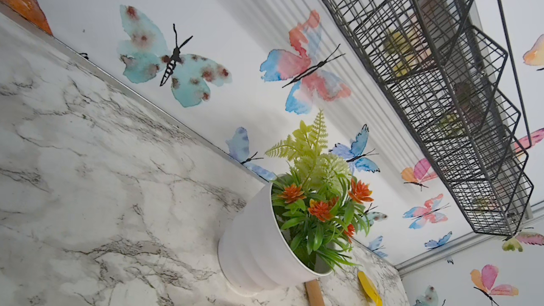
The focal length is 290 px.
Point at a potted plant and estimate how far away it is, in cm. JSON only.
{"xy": [301, 211], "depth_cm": 33.0}
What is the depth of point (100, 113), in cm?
34.2
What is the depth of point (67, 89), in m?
0.323
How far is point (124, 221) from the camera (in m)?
0.301
